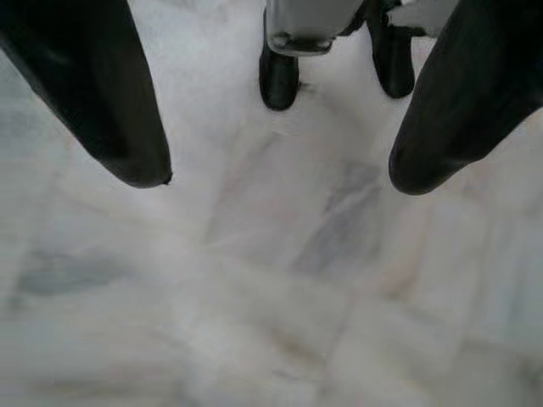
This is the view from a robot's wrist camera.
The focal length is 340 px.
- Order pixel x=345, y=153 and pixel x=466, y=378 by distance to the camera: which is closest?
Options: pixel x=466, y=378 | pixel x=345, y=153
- pixel x=345, y=153
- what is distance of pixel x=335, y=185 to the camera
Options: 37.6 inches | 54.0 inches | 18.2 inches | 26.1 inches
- 26.1 inches
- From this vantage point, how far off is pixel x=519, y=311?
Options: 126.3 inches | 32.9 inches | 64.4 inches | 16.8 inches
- 32.9 inches
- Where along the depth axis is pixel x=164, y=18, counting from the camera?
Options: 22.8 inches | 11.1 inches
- 22.8 inches
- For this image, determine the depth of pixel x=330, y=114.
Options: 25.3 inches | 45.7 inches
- 25.3 inches
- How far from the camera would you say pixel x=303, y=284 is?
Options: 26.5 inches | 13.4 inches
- 26.5 inches
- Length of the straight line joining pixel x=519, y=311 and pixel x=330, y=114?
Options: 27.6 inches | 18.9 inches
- 27.6 inches
